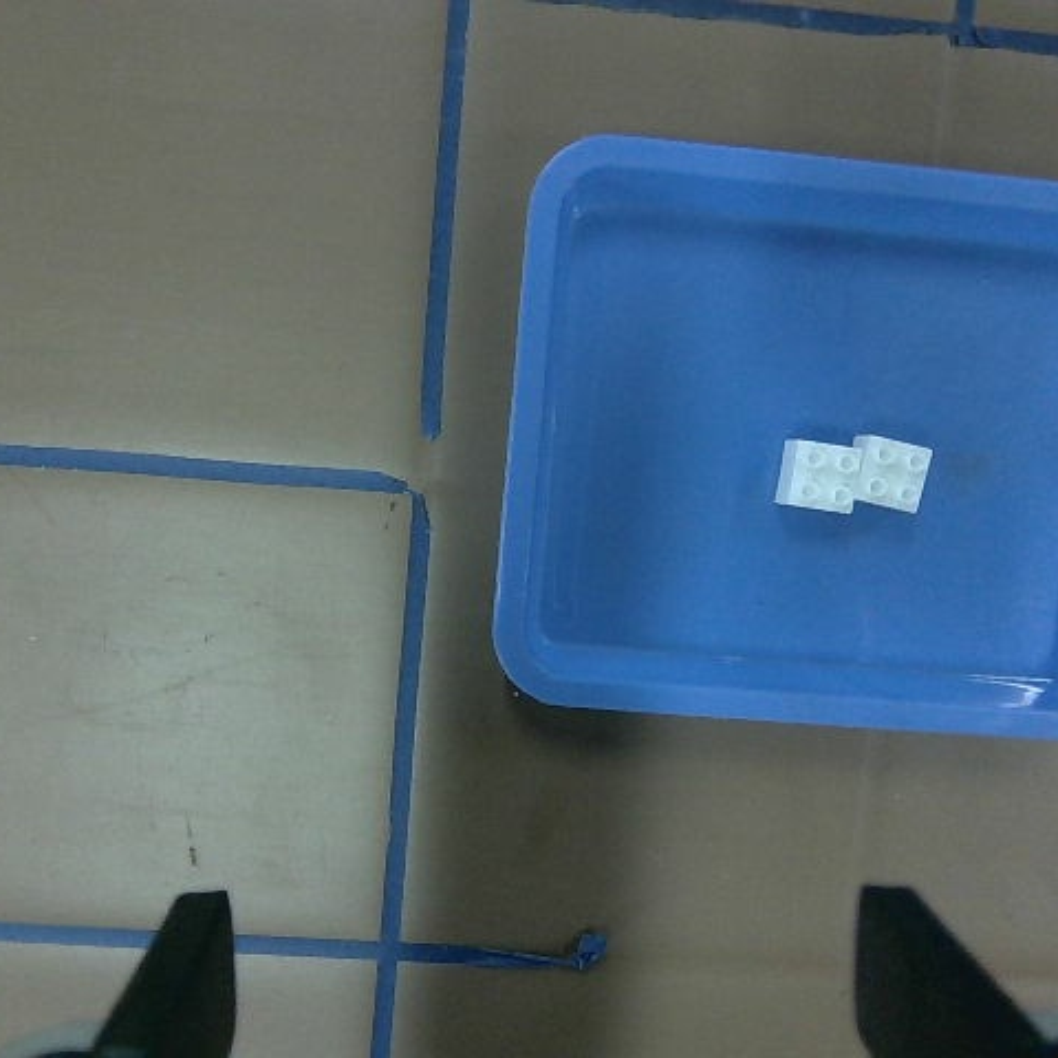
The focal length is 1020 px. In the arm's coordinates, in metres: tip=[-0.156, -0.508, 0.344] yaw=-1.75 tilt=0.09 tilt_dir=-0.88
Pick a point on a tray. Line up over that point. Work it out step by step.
Tray: at (750, 638)
Where the gripper would land: (460, 617)
Offset right in the picture ≈ 0.147 m
Offset up in the picture ≈ -0.014 m
Picture right, in the arm's axes = (cos(yaw), sin(yaw)) = (cos(-1.75), sin(-1.75)) = (-0.178, -0.984)
Picture up, in the arm's axes = (-sin(yaw), cos(yaw)) = (0.984, -0.178)
Move = offset right * picture right + offset up * picture up = 0.147 * (-0.178, -0.984) + (-0.014) * (0.984, -0.178) = (-0.040, -0.142) m
Target = tip + move = (-0.156, -0.508) + (-0.040, -0.142) = (-0.196, -0.650) m
Distance to move = sqrt((-0.040)^2 + (-0.142)^2) = 0.148 m
Lined up already (within 0.02 m)? 0.148 >= 0.02, so no
